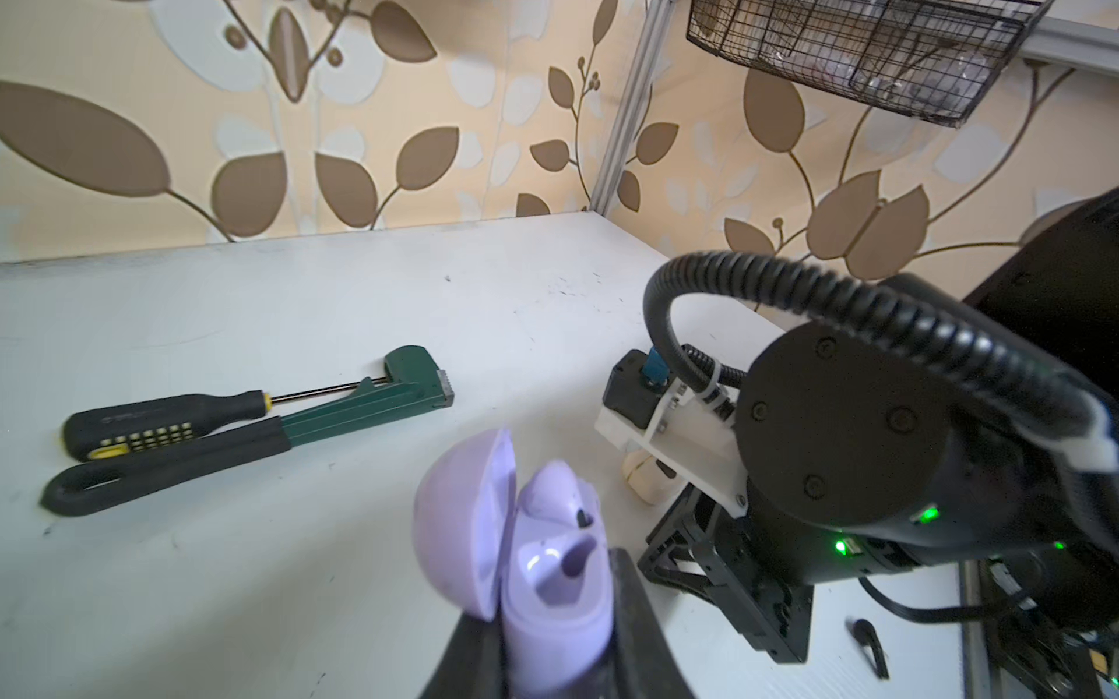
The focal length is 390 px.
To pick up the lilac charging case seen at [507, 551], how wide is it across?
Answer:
The lilac charging case seen at [507, 551] measures 4.5 centimeters across.
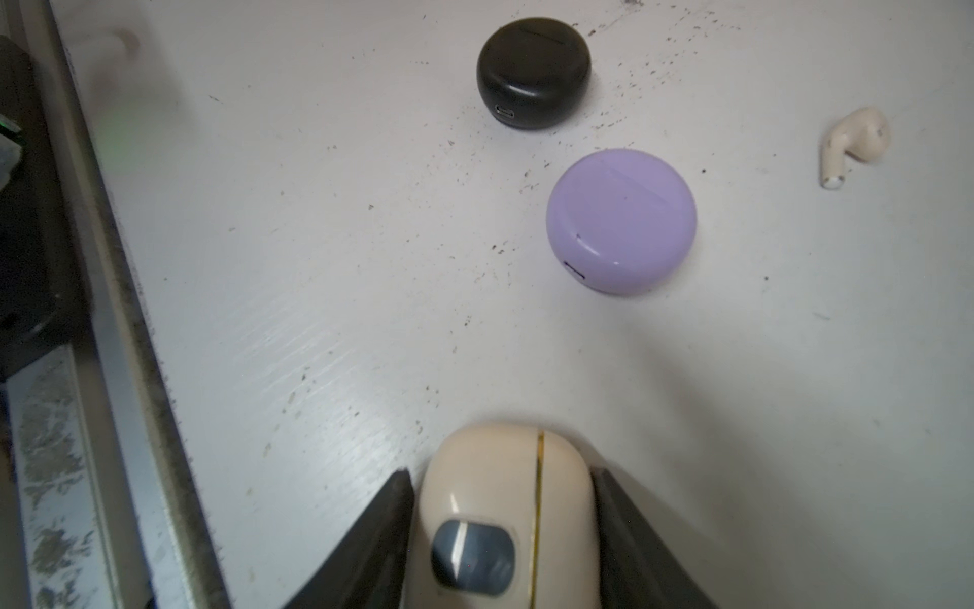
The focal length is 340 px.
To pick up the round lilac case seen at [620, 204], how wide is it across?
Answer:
The round lilac case seen at [620, 204] measures 4.7 centimeters across.
